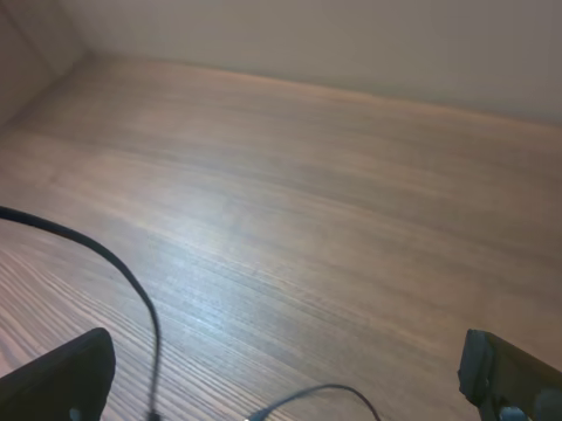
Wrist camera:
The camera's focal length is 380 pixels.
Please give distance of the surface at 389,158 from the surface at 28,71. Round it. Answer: 33 inches
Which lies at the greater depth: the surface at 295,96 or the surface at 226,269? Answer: the surface at 295,96
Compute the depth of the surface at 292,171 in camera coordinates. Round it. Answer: 24 inches
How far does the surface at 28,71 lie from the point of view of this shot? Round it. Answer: 35 inches
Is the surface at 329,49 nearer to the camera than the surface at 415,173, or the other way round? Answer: the surface at 415,173
